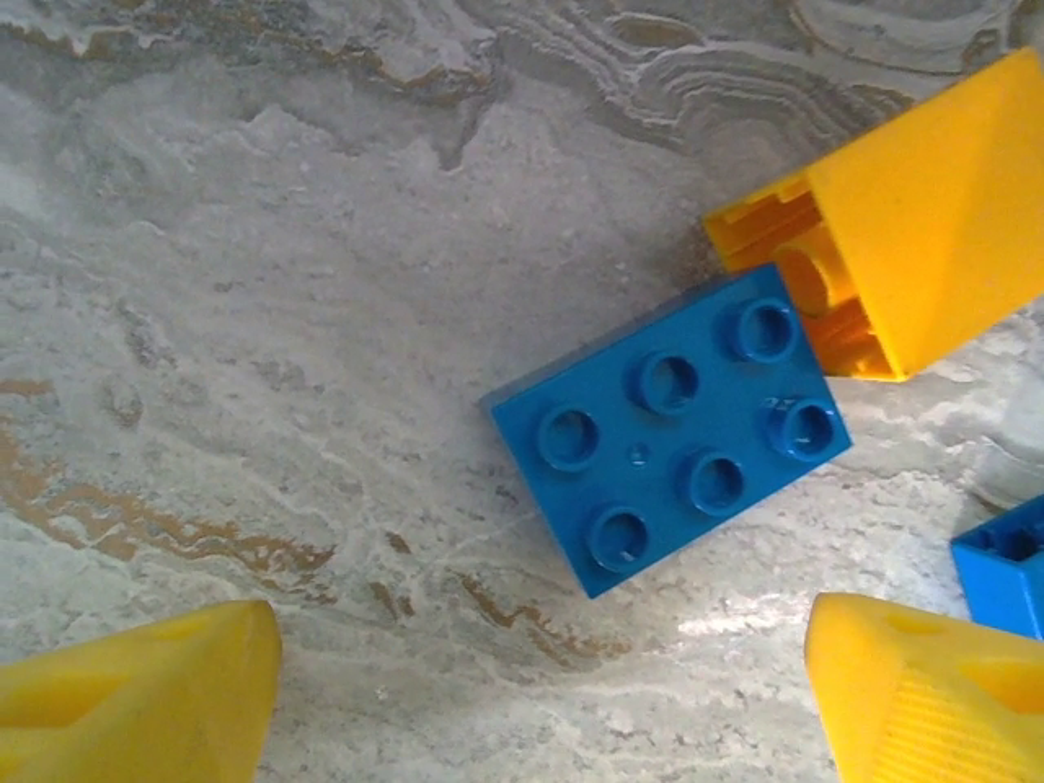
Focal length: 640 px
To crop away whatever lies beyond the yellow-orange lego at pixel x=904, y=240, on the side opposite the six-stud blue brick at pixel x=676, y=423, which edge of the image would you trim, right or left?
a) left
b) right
b
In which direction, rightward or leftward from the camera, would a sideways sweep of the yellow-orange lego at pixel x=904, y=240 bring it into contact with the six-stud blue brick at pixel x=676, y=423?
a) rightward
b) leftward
b
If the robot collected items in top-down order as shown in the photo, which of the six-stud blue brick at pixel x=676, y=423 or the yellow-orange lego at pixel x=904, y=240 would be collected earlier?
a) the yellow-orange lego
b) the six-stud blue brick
a
